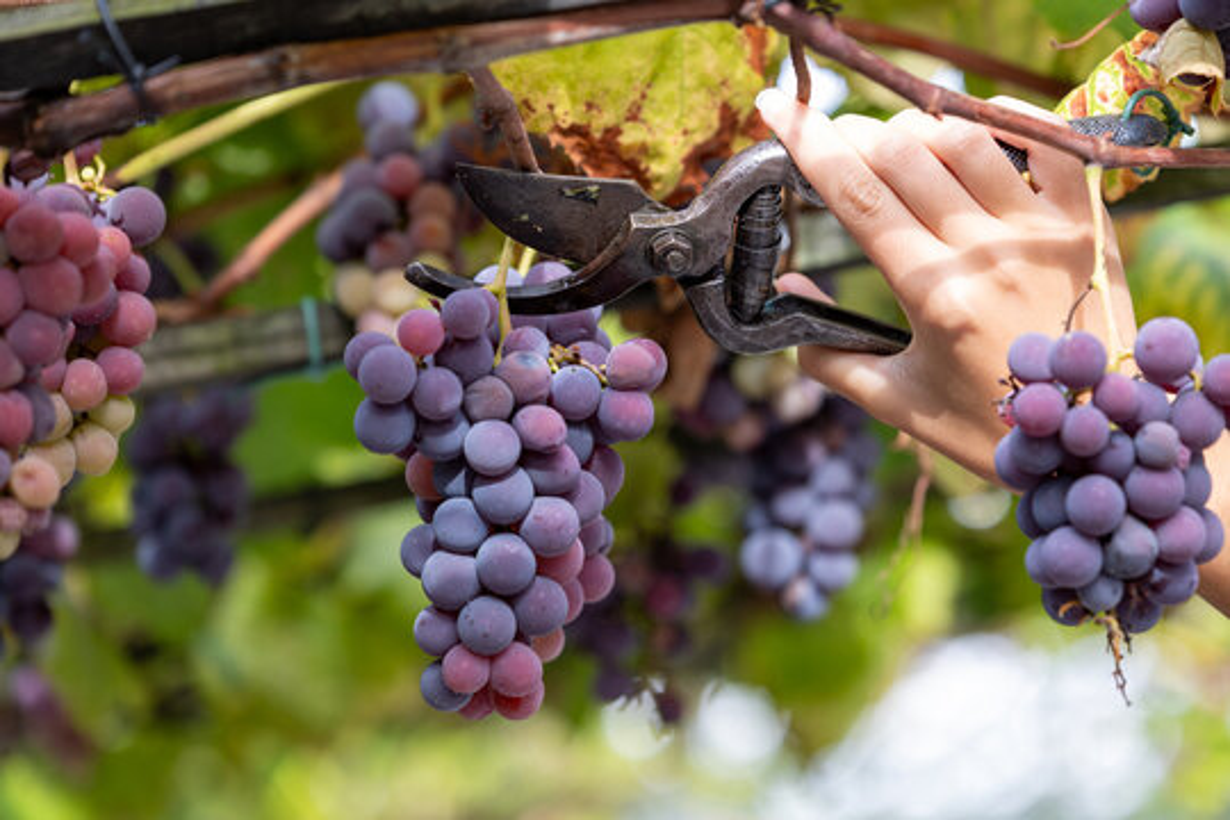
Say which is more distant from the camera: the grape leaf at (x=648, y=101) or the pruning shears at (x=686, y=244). The grape leaf is the farther one.
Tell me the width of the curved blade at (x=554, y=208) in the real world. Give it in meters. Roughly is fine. Roughly 0.02 m.
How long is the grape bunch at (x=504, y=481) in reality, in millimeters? My estimate is 114 mm.
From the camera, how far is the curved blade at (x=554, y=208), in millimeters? Looks like 532 mm.
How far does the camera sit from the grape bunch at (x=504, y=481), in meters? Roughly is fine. The grape bunch at (x=504, y=481) sits about 0.50 m away.
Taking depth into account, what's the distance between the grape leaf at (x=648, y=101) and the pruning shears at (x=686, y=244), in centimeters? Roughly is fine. Roughly 13 cm.
